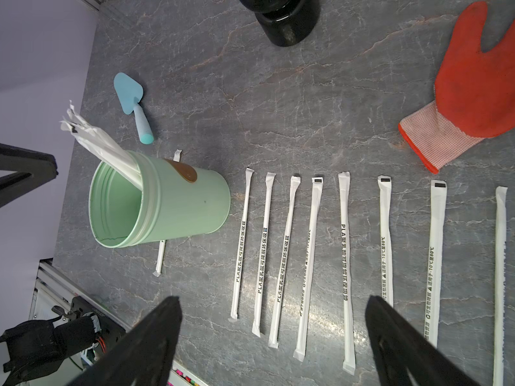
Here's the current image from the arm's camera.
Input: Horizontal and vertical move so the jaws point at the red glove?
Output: Right by 23.0 cm, then up by 7.5 cm
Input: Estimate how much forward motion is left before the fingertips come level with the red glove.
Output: Approximately 18.5 cm
